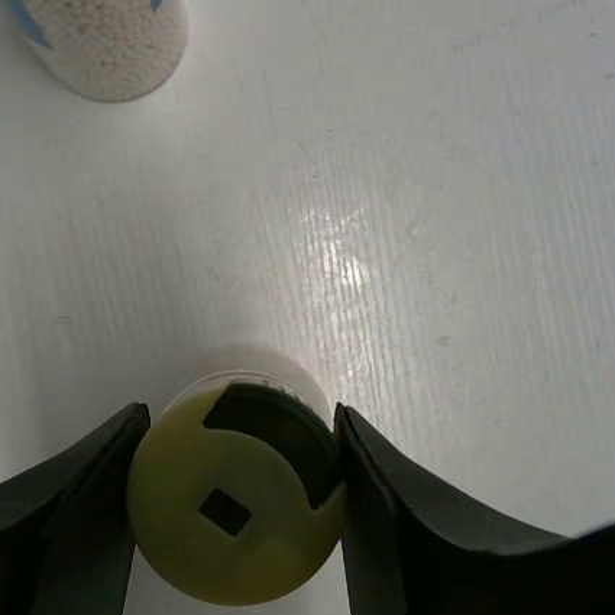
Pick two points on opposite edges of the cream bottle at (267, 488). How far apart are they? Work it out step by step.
True size ≈ 4.4 cm
Opposite edges: (128, 488), (345, 488)
Size in the image = 345 - 128 = 217 px
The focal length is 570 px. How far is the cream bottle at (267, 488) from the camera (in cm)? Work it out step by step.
Distance from the camera = focal length · true size / size in the image = 570 · 4.4 / 217 = 11.6 cm
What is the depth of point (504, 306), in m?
0.23
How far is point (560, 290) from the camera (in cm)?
22.9
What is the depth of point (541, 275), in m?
0.23
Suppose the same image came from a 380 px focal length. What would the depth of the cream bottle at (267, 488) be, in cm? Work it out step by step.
Distance from the camera = focal length · true size / size in the image = 380 · 4.4 / 217 = 7.7 cm
